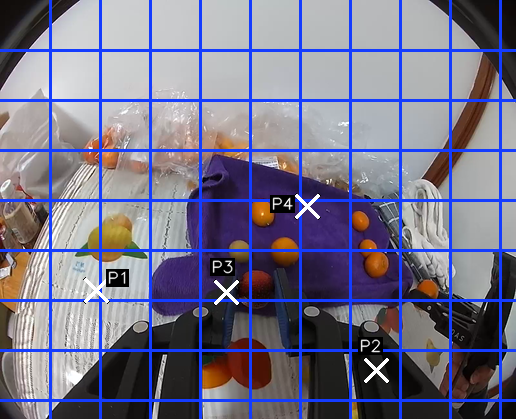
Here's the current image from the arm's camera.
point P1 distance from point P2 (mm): 215
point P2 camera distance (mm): 41
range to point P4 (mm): 334
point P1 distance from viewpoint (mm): 138
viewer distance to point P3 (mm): 90
